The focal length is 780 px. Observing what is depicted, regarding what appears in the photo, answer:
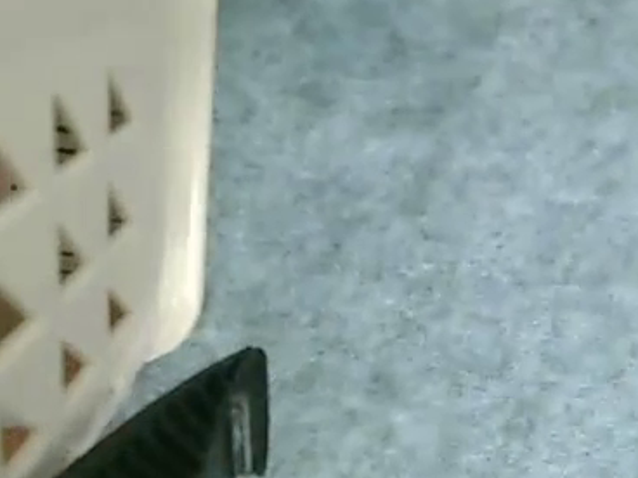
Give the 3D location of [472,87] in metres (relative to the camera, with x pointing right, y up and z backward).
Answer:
(0.030, 0.030, -0.153)

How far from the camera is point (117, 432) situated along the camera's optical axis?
100mm

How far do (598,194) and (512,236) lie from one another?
20mm

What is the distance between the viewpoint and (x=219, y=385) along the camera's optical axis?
0.373 feet

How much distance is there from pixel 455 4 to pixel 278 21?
33 mm

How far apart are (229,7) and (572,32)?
0.215ft

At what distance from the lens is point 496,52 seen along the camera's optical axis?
151 millimetres

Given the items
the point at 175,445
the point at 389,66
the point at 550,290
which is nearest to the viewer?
the point at 175,445

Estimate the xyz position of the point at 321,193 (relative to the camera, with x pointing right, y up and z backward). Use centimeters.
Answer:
(0.1, 0.9, -16.0)

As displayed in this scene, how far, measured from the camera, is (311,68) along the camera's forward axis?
5.91 inches

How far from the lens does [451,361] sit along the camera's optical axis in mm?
178

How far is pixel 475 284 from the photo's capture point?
17.0 centimetres

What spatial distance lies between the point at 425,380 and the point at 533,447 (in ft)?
0.110

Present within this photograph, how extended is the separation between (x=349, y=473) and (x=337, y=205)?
0.069 m

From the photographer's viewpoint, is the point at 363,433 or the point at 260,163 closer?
the point at 260,163

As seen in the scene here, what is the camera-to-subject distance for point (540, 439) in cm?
18.8

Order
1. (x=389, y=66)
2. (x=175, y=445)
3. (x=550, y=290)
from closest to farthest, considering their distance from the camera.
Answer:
(x=175, y=445), (x=389, y=66), (x=550, y=290)

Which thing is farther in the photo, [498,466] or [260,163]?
[498,466]

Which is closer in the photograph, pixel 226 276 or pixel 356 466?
pixel 226 276

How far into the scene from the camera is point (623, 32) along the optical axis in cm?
15.0

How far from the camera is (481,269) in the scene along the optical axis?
169mm

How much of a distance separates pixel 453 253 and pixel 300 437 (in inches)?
2.24

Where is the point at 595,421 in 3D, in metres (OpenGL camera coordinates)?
(0.066, -0.043, -0.187)
